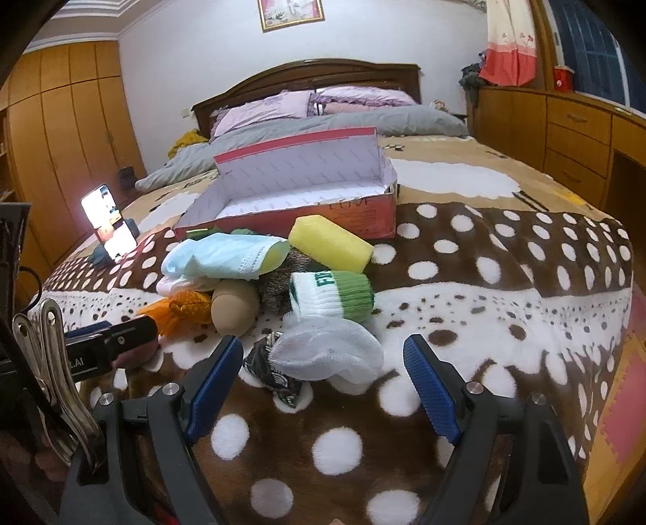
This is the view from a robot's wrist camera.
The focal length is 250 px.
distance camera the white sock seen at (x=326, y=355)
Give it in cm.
The camera is 11.8 cm from the white sock seen at (x=326, y=355).
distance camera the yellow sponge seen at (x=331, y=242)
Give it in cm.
The camera is 19.6 cm from the yellow sponge seen at (x=331, y=242).
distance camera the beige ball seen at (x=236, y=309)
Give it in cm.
The camera is 17.8 cm from the beige ball seen at (x=236, y=309).
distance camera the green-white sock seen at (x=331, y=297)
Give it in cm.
The camera is 15.1 cm from the green-white sock seen at (x=331, y=297).
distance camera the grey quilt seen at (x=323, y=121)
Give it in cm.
The camera is 95.9 cm from the grey quilt seen at (x=323, y=121).
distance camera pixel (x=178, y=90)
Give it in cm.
The camera is 168.6 cm from pixel (x=178, y=90).
